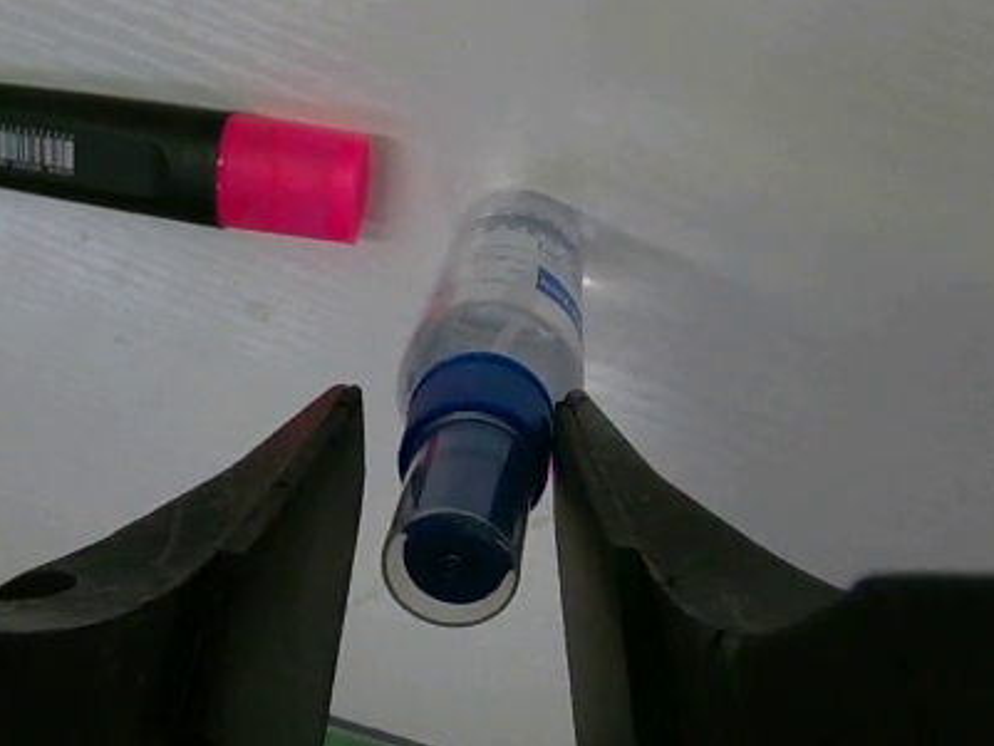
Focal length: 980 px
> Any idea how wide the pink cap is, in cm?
3.4
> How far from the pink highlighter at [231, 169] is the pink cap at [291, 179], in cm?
1.4
